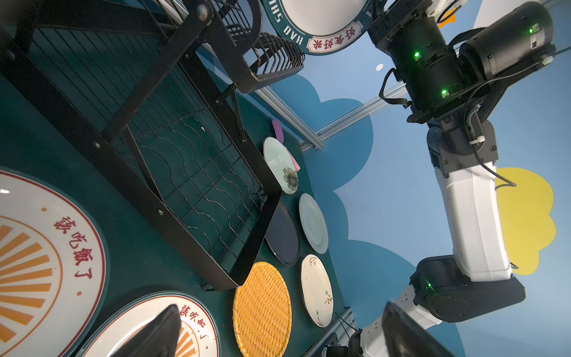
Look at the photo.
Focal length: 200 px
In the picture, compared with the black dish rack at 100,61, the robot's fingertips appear lower.
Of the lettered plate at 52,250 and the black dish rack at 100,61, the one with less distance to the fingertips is the lettered plate.
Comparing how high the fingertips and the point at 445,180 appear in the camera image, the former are lower.
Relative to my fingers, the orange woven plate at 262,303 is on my left.
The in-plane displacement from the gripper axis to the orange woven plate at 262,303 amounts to 4 cm to the left and 29 cm down.
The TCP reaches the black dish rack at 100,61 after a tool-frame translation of 27 cm to the left, 12 cm up and 30 cm forward.
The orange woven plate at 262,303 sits 42 cm from the camera.
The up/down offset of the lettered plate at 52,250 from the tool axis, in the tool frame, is 5 cm down.
